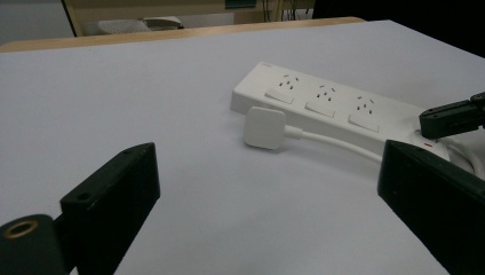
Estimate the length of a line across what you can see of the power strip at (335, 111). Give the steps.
Actual span ≈ 20.7 cm
Edges: (239, 82), (444, 144)
Span in pixels = √((444 − 239)² + (144 − 82)²) = 214 px
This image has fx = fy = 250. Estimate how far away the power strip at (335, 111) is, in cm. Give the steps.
Depth = focal length × actual span ÷ span in pixels = 250 × 20.7 ÷ 214 = 24.2 cm
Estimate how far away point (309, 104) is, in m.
0.255
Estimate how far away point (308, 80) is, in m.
0.297
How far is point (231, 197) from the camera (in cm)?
19.5
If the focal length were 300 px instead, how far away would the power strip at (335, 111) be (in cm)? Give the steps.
Depth = focal length × actual span ÷ span in pixels = 300 × 20.7 ÷ 214 = 29.0 cm
